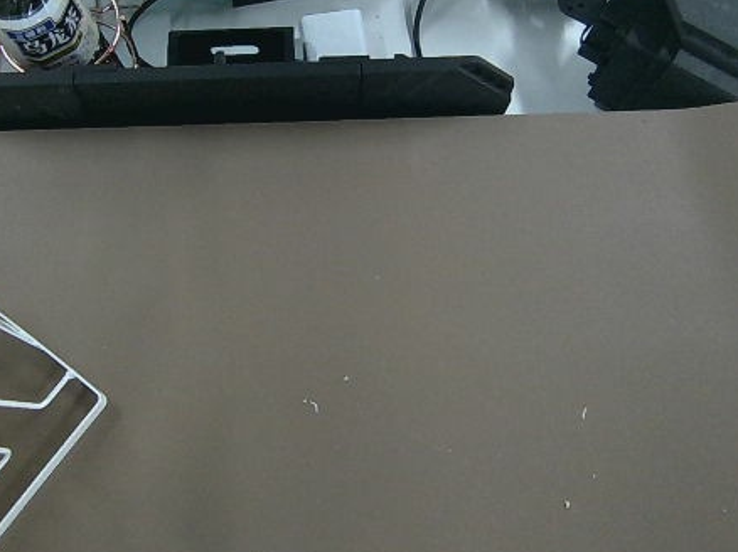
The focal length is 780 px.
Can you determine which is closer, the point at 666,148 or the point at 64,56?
the point at 64,56

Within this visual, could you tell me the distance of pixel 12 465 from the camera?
463 mm

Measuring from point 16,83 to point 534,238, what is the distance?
0.349 metres

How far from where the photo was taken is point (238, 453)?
0.476 m

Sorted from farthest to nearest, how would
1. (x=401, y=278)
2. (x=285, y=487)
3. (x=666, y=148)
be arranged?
(x=666, y=148), (x=401, y=278), (x=285, y=487)

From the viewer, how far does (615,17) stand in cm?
59.5

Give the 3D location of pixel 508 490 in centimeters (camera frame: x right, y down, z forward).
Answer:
(8.2, 12.7, 48.2)

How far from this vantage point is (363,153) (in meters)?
0.530

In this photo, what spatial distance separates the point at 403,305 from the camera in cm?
50.6

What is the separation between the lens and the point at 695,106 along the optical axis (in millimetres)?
573

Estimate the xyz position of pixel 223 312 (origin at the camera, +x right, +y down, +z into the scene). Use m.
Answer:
(-0.093, 0.023, 0.497)

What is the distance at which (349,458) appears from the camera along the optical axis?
480 mm

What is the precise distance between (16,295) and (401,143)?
27.3 centimetres

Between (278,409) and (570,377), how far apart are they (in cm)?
18.1

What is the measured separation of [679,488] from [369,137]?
0.952 ft

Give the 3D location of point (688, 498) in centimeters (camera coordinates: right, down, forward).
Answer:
(18.8, 13.1, 48.8)

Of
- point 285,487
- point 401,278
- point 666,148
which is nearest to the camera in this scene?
point 285,487

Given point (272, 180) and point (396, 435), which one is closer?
point (396, 435)

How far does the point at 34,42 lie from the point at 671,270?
433mm

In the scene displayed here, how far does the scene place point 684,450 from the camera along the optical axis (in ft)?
1.625

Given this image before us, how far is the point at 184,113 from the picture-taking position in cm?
52.2

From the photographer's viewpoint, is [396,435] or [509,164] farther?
[509,164]

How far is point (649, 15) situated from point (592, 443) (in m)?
0.310
